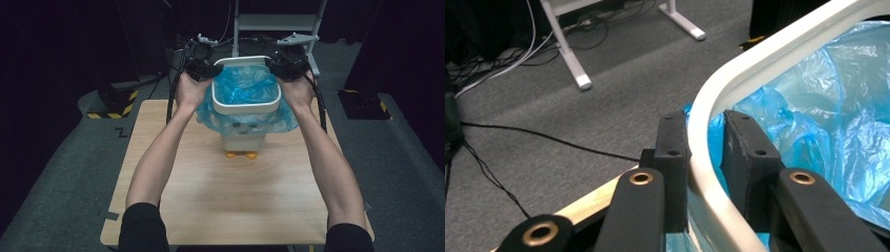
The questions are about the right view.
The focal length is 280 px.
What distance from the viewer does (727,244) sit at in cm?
7.6

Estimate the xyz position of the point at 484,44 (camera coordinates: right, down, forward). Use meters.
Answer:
(-1.070, -0.478, 1.662)

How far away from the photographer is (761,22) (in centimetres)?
145.3

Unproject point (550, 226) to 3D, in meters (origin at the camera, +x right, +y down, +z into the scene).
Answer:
(-0.025, 0.021, 0.061)

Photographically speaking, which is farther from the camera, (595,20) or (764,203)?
(595,20)

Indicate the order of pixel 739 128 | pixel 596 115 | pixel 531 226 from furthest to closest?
pixel 596 115, pixel 739 128, pixel 531 226

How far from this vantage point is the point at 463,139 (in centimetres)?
136.3

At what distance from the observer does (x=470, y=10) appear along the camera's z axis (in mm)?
1516

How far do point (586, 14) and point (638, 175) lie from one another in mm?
2084

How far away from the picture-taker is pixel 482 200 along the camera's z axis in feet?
3.792

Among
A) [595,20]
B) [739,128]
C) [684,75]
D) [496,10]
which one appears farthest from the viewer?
[595,20]

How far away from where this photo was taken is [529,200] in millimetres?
1138

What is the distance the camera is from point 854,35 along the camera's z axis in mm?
161

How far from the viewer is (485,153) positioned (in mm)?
1306

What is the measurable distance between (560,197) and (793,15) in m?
1.322

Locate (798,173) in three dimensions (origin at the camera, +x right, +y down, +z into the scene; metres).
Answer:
(0.034, 0.012, 0.071)

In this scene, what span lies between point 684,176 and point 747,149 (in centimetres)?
1.9

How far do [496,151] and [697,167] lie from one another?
1458 mm

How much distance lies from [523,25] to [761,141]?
193.0 cm

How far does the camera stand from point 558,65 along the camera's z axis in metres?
1.660

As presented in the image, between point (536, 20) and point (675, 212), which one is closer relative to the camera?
point (675, 212)

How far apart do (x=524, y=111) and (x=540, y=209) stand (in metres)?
0.573
